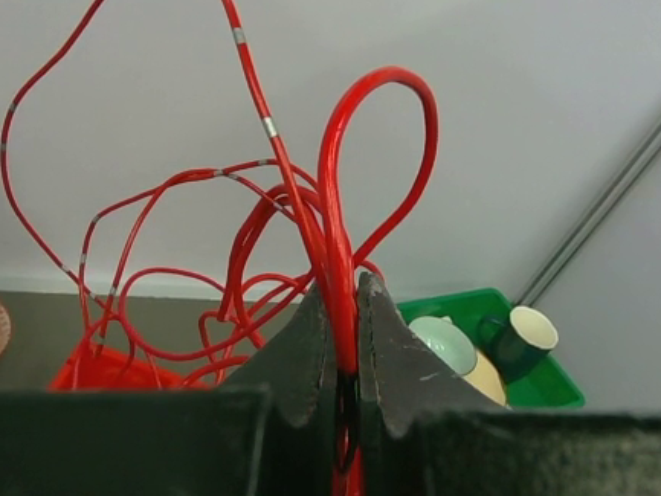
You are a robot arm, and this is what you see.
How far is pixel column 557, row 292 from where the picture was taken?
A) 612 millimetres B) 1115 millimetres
B) 1115 millimetres
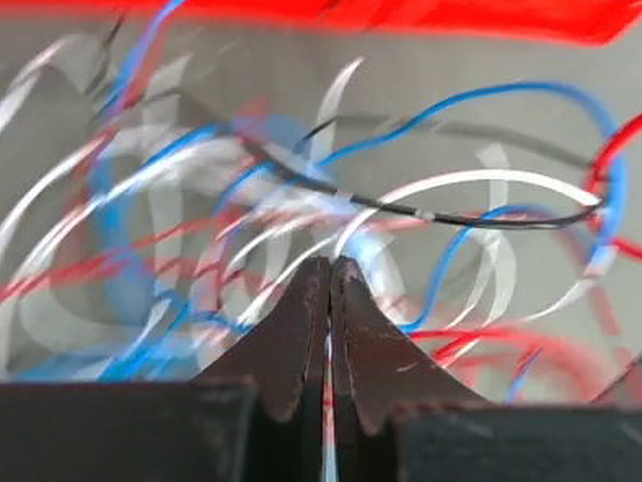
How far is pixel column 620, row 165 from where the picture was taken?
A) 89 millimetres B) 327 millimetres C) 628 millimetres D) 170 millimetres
B) 327 millimetres
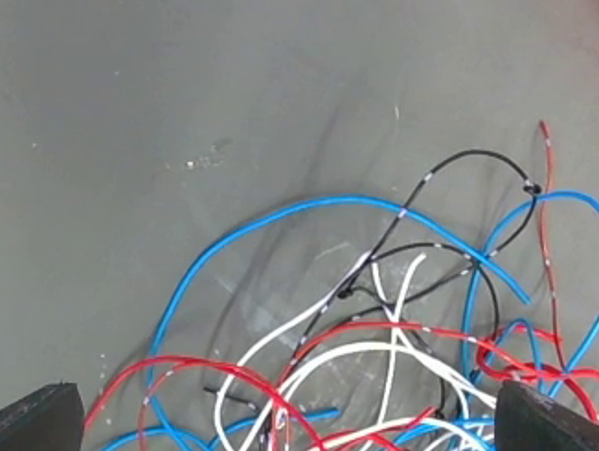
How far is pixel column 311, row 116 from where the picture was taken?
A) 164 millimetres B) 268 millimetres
B) 268 millimetres
